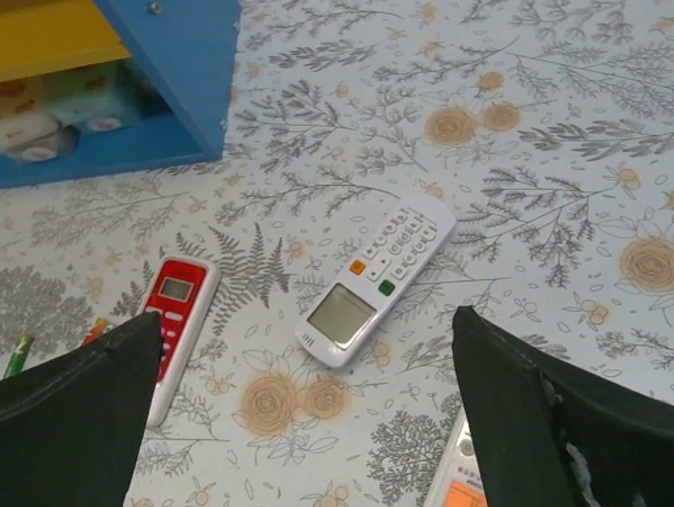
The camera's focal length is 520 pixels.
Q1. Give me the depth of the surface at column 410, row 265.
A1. approx. 365 mm

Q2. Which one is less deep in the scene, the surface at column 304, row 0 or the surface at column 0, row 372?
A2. the surface at column 0, row 372

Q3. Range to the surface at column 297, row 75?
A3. approx. 492 mm

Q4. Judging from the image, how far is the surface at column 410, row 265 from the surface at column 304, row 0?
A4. approx. 333 mm

